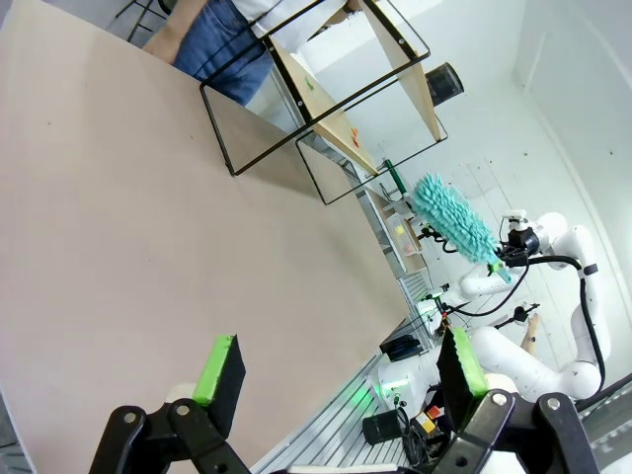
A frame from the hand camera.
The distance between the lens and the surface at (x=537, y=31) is 7.3ft.
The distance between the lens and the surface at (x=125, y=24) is 5.5ft.
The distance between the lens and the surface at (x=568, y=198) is 10.1ft.
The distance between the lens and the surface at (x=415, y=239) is 8.0ft.
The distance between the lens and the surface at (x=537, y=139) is 10.6ft.
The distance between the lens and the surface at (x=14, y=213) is 0.7ft.
